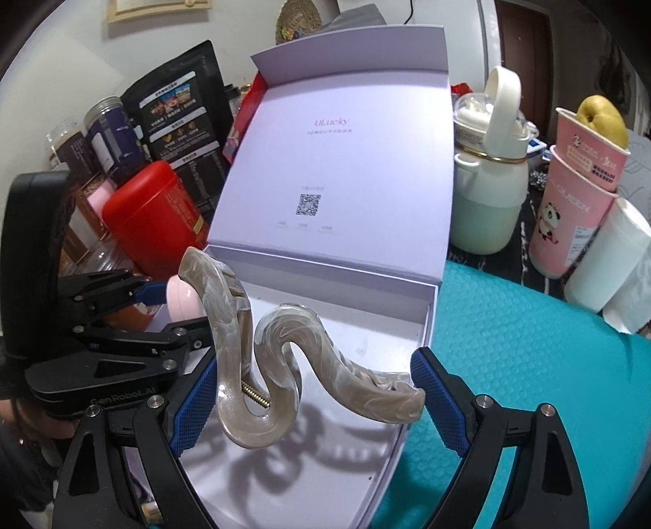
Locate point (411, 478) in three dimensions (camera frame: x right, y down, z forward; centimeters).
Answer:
(6.4, 14.1, 12.6)

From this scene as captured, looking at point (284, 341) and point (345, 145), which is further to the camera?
point (345, 145)

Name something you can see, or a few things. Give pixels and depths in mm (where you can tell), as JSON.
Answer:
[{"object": "pink case", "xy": [183, 302], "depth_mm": 139}, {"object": "teal mat", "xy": [529, 366]}, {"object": "paper roll", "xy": [610, 260]}]

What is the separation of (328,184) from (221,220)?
4.61 inches

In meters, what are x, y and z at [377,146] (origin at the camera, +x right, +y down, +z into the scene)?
(0.047, -0.109, 0.184)

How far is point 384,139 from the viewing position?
18.3 cm

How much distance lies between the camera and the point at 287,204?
20.9 centimetres

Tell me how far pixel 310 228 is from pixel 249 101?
196mm

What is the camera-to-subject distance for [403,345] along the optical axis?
0.191 m

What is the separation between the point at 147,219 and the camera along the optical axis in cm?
20.4

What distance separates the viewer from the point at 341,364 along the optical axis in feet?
0.320

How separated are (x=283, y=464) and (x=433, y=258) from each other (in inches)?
7.35

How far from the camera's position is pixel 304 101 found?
8.88 inches

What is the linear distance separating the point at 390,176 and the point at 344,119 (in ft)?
0.267

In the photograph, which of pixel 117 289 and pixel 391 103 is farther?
pixel 391 103

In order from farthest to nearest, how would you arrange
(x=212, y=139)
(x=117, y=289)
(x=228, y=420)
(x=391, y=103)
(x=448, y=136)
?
1. (x=212, y=139)
2. (x=391, y=103)
3. (x=448, y=136)
4. (x=117, y=289)
5. (x=228, y=420)

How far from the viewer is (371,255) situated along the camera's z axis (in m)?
0.176

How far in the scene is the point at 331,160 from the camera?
7.82 inches
